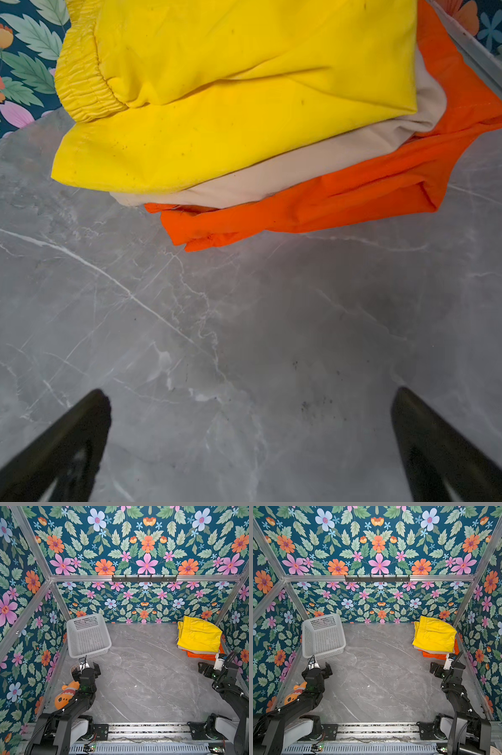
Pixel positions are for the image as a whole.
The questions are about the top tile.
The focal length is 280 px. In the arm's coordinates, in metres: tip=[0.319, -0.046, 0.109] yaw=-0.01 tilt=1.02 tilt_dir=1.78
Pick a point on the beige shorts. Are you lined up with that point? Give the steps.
Beige shorts: at (283, 171)
Going straight down, the gripper lands at: (297, 407)
Gap right in the picture ~ 0.012 m (as if seen from straight overhead; perspective puts the point's pixel left of the landing spot)
Gap up in the picture ~ 0.136 m
Picture right, in the arm's axes = (cos(yaw), sin(yaw)) = (cos(-0.01), sin(-0.01)) = (1.000, -0.010)
Picture up, in the arm's axes = (-sin(yaw), cos(yaw)) = (0.010, 1.000)
Move = gap right * picture right + gap up * picture up = 0.012 * (1.000, -0.010) + 0.136 * (0.010, 1.000) = (0.013, 0.136) m
Target = tip + move = (0.319, -0.046) + (0.013, 0.136) = (0.332, 0.090) m
Distance to move = sqrt(0.013**2 + 0.136**2) = 0.137 m
Lined up (within 0.02 m)? 0.137 >= 0.02, so no
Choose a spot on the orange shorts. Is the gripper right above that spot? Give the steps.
Orange shorts: at (348, 198)
Going straight down, the gripper lands at: (297, 407)
Gap right in the picture ~ 0.052 m
Gap up in the picture ~ 0.120 m
Picture right, in the arm's axes = (cos(yaw), sin(yaw)) = (cos(-0.01), sin(-0.01)) = (1.000, -0.010)
Picture up, in the arm's axes = (-sin(yaw), cos(yaw)) = (0.010, 1.000)
Move = gap right * picture right + gap up * picture up = 0.052 * (1.000, -0.010) + 0.120 * (0.010, 1.000) = (0.053, 0.119) m
Target = tip + move = (0.319, -0.046) + (0.053, 0.119) = (0.372, 0.073) m
Distance to move = sqrt(0.053**2 + 0.119**2) = 0.130 m
Lined up (within 0.02 m)? 0.130 >= 0.02, so no
